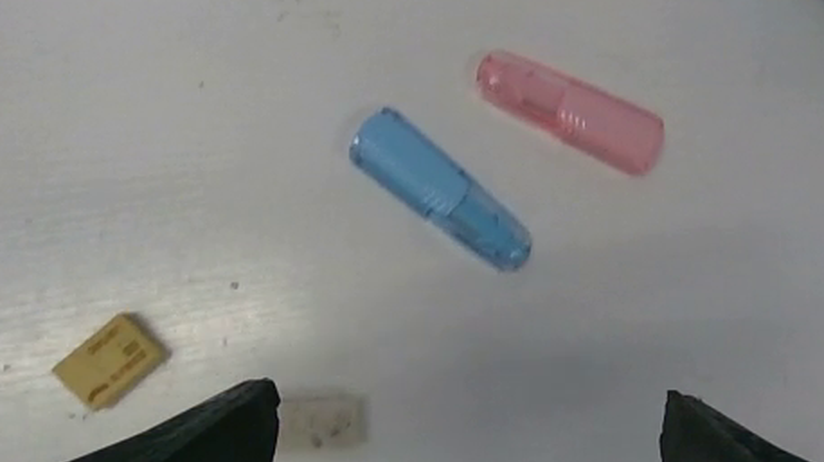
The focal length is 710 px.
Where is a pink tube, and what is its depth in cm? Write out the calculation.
Pixel: (594, 121)
Edges: (481, 63), (659, 153)
Apparent span = √((659 - 481)² + (153 - 63)²) = 199 px
Real span ≈ 8.6 cm
Depth = focal length × real span / apparent span = 710 × 8.6 / 199 = 30.7 cm
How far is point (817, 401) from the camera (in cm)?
33.7
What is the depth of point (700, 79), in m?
0.323
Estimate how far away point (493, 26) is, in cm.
30.2
